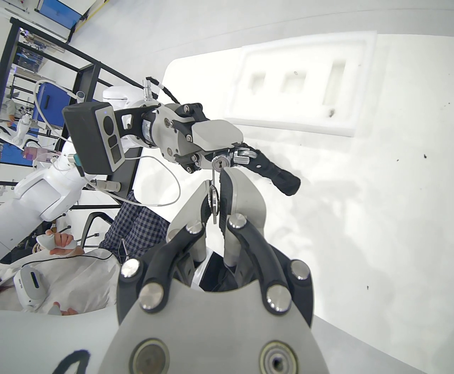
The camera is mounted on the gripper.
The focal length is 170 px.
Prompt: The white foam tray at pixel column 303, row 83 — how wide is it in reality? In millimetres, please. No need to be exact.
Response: roughly 215 millimeters

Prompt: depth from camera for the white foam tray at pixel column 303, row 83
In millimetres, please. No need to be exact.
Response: roughly 370 millimeters

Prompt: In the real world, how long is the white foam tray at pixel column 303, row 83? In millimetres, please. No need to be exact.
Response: roughly 306 millimeters

